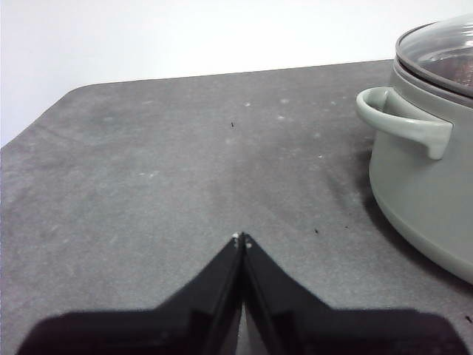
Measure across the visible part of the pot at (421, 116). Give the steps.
Actual size ≈ 17.4 cm
Opposite edges: (414, 29), (414, 245)
Size in the image = 245 - 29 = 216 px
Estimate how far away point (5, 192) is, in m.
0.390
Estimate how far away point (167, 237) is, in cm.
30.9
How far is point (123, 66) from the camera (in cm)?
70.7
